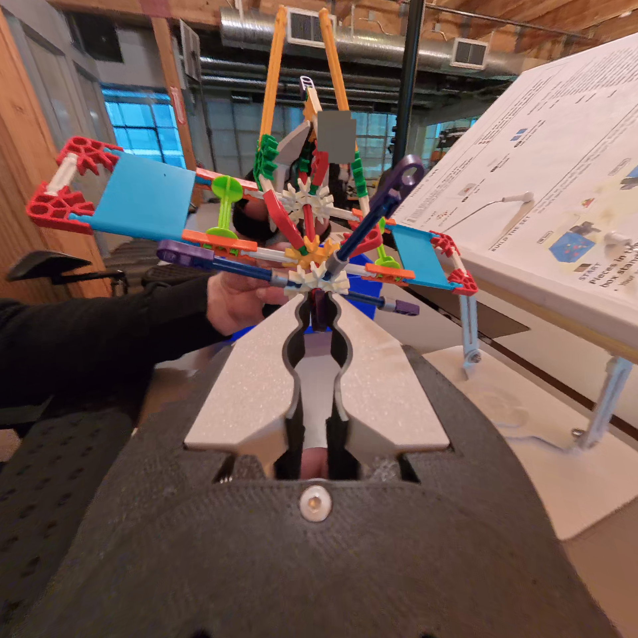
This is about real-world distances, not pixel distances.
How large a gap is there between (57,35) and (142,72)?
1471mm

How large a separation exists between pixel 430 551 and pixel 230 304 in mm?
285

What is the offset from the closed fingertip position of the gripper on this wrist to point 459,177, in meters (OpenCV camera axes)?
(0.186, -0.173, 0.201)

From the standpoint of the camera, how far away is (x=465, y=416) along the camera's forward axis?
2.77 inches

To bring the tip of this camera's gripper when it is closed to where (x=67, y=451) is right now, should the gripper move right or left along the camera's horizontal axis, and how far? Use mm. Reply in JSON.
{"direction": "left", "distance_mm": 232}

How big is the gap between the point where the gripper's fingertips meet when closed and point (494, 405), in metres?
0.281

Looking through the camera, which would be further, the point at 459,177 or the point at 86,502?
the point at 459,177

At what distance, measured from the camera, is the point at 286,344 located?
3.71 inches

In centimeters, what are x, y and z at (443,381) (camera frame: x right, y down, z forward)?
(3.7, 1.9, 8.0)

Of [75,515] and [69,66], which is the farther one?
[69,66]

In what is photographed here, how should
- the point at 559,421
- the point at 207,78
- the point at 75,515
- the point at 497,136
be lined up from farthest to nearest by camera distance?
1. the point at 207,78
2. the point at 497,136
3. the point at 559,421
4. the point at 75,515

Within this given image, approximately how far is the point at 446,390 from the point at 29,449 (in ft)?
1.200

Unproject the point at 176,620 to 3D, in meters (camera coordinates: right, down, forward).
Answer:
(-0.020, 0.042, 0.037)

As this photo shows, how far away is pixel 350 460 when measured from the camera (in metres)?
0.237

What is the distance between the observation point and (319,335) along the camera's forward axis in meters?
0.458

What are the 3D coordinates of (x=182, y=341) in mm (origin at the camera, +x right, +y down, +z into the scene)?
(-166, 28, 326)

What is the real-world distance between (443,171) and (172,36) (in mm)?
5956

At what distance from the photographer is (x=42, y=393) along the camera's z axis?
31.0cm

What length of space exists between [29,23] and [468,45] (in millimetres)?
5703

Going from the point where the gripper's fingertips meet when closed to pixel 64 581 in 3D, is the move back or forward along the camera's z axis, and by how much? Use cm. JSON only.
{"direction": "back", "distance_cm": 10.9}

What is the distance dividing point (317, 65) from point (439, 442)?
5999 mm

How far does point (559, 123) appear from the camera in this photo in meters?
0.283

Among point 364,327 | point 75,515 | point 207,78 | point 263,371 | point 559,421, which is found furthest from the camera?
point 207,78

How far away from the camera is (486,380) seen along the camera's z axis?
0.352 metres

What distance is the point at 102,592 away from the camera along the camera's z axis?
3.9 centimetres

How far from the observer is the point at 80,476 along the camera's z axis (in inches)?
8.92

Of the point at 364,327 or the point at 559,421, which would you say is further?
the point at 559,421
